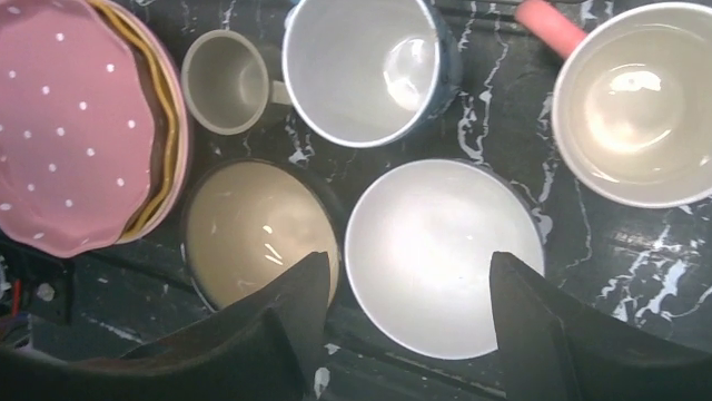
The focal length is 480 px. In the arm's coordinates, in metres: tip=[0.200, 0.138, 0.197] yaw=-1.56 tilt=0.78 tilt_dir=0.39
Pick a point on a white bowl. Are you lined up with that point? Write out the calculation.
White bowl: at (439, 215)
Spot straight below the gripper: (475, 197)
Error right in the image ≈ -0.020 m
Error up in the image ≈ -0.012 m
Image right, in the arm's axes = (cos(yaw), sin(yaw)) = (cos(-1.56), sin(-1.56)) = (0.011, -1.000)
Image up, in the arm's axes = (-sin(yaw), cos(yaw)) = (1.000, 0.011)
Move = error right × image right + error up × image up = -0.020 × (0.011, -1.000) + (-0.012) × (1.000, 0.011) = (-0.012, 0.020) m
New position = tip + move = (0.200, 0.138) + (-0.012, 0.020) = (0.188, 0.158) m
Distance to move = √((-0.012)² + 0.020²) = 0.023 m
Lined up (within 0.02 m)? 0.023 ≥ 0.02, so no
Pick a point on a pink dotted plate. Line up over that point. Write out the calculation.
Pink dotted plate: at (49, 118)
Spot straight below the gripper: (475, 197)
Error right in the image ≈ -0.337 m
Error up in the image ≈ 0.046 m
Image right, in the arm's axes = (cos(yaw), sin(yaw)) = (cos(-1.56), sin(-1.56)) = (0.011, -1.000)
Image up, in the arm's axes = (-sin(yaw), cos(yaw)) = (1.000, 0.011)
Move = error right × image right + error up × image up = -0.337 × (0.011, -1.000) + 0.046 × (1.000, 0.011) = (0.042, 0.338) m
New position = tip + move = (0.200, 0.138) + (0.042, 0.338) = (0.242, 0.476) m
Distance to move = √(0.042² + 0.338²) = 0.341 m
Lined up to begin with (within 0.02 m)? 0.341 ≥ 0.02, so no
